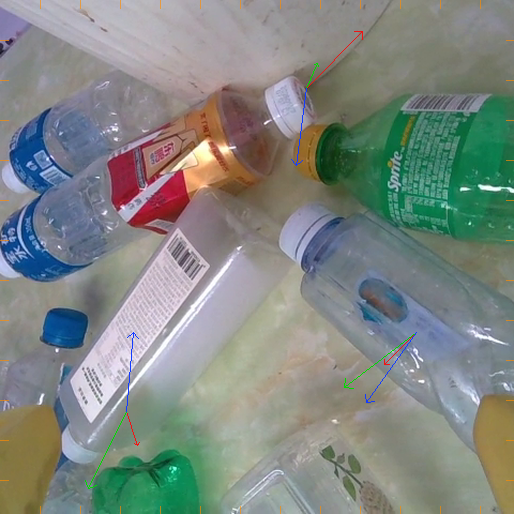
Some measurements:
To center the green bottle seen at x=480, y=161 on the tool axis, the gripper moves 7.9 centimeters right and 4.1 centimeters up.
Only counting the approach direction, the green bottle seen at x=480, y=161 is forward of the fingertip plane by 8.3 centimeters.
